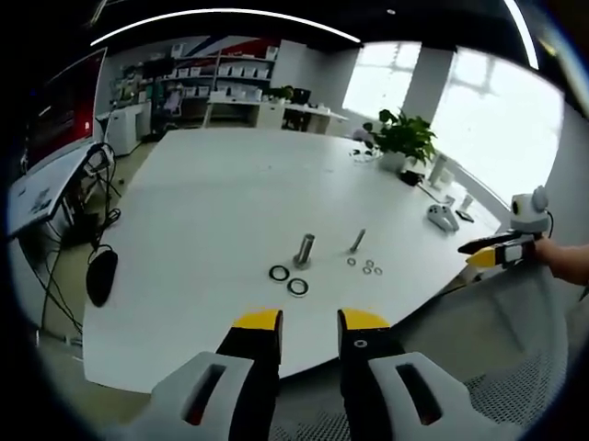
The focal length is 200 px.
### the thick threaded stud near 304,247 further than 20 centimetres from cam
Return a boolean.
True

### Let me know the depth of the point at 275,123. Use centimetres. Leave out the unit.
298.2

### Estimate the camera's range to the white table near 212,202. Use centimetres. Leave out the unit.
43.5

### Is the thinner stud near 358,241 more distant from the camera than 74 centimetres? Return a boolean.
False

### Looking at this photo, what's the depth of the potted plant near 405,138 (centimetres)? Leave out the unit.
86.9

